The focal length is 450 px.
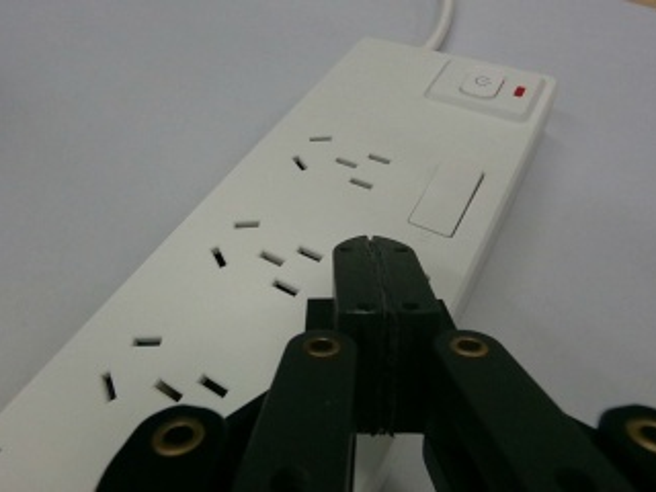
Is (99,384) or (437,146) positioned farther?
(437,146)

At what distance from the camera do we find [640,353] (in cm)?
12.6

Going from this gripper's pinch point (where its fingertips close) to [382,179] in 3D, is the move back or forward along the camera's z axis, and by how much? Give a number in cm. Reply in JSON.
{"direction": "forward", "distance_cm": 3.0}

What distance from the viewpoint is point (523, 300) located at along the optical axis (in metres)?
0.14

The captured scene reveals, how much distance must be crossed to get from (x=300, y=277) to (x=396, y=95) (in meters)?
0.09

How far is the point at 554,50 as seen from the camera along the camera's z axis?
0.728 feet

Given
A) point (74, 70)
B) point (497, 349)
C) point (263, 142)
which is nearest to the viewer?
point (497, 349)

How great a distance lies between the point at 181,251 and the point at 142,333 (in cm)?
2.7

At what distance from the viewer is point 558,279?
5.62 inches

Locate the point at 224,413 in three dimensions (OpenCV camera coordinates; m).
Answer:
(-0.023, 0.037, 0.100)

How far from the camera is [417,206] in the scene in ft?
0.44

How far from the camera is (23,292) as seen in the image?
15.8cm

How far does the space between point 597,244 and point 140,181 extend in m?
0.18

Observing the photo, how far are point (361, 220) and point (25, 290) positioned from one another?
0.12 meters

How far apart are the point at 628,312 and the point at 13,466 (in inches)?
6.60

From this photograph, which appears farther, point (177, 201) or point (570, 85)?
point (570, 85)

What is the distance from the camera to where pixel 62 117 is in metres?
0.22

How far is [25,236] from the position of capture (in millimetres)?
175

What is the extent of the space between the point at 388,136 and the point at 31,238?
14.3cm

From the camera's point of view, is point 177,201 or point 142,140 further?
point 142,140

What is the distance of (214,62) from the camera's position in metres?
0.24

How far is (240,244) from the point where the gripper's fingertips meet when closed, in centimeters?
4.1

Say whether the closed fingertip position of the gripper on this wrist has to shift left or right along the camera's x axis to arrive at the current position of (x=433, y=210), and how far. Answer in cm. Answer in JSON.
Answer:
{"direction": "right", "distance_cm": 2.2}

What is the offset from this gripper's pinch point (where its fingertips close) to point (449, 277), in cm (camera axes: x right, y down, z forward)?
(2.3, 0.2, 0.6)

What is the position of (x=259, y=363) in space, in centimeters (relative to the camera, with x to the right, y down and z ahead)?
(-1.7, 2.9, 10.8)

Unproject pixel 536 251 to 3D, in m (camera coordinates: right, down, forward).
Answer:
(0.071, 0.002, 0.150)

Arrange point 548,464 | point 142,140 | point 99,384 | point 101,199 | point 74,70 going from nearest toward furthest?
point 548,464 → point 99,384 → point 101,199 → point 142,140 → point 74,70
